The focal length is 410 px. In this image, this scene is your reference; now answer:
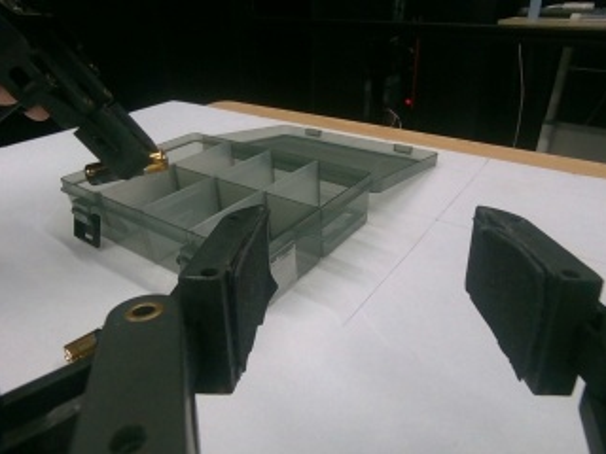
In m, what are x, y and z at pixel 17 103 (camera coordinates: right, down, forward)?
(-0.151, -0.066, 0.230)

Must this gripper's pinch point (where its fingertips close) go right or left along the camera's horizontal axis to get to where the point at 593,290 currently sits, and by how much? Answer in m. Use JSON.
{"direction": "right", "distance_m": 0.033}

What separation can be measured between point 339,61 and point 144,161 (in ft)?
5.001

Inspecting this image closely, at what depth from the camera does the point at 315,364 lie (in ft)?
0.664

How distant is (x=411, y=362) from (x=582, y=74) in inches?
66.69

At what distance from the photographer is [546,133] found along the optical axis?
4.818 feet

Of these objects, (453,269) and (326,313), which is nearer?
(326,313)

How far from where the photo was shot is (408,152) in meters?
0.429

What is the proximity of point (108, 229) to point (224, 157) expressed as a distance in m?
0.116

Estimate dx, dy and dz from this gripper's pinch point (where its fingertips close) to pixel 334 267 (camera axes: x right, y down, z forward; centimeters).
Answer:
(0.3, 2.0, 16.0)

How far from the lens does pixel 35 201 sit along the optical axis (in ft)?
1.254

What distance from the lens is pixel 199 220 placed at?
0.308m

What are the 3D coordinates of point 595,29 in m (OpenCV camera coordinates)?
(0.705, -0.478, 0.931)

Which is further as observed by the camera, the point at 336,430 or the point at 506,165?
the point at 506,165

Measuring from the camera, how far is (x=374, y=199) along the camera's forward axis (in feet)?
1.162

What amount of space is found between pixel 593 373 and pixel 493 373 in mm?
136

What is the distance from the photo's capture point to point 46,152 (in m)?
0.497

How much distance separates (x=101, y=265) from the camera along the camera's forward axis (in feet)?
0.947

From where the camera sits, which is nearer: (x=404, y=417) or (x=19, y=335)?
(x=404, y=417)

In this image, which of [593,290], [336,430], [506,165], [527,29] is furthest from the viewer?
[527,29]

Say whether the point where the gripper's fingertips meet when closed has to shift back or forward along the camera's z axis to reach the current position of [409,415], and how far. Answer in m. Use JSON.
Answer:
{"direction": "forward", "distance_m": 0.063}

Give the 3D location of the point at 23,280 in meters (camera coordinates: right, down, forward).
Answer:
(-0.180, 0.035, 0.280)

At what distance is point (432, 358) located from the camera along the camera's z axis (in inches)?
7.88

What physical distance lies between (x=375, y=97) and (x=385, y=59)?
0.190 m

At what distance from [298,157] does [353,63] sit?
1.500 metres

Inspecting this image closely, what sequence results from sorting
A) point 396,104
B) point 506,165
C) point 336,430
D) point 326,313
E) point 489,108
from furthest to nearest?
1. point 396,104
2. point 489,108
3. point 506,165
4. point 326,313
5. point 336,430

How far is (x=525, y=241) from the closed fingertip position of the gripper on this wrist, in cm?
4.1
